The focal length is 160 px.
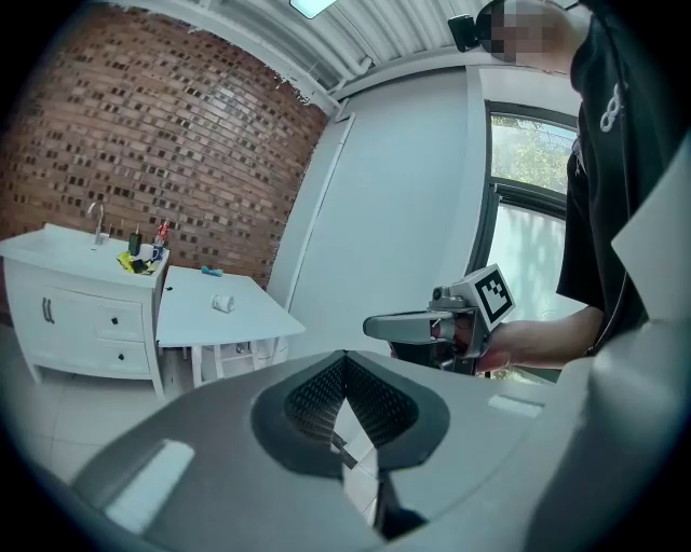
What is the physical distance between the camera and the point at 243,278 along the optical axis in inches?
44.45

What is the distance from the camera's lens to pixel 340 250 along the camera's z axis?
3.200ft

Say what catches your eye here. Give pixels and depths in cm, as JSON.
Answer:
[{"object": "cup", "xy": [224, 304], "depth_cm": 59.4}]

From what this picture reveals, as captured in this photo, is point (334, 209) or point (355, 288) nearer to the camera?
point (355, 288)

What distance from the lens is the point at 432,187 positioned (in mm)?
685

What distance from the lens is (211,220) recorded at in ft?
3.090

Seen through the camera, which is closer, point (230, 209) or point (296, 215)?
point (230, 209)

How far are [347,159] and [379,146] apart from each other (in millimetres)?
265

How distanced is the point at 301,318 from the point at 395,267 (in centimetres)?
73.2

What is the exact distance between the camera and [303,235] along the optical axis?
1.220 meters

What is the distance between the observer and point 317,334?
39.15 inches

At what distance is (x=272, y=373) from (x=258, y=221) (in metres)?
1.420

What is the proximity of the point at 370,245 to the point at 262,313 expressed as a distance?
2.157ft

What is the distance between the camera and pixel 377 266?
81.6 cm

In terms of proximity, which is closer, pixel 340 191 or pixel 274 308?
pixel 274 308

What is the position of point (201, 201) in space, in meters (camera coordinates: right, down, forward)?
(-0.988, -0.507, 0.847)

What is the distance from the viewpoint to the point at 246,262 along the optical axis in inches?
49.11

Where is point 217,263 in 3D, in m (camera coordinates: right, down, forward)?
(-0.980, -0.083, 1.065)
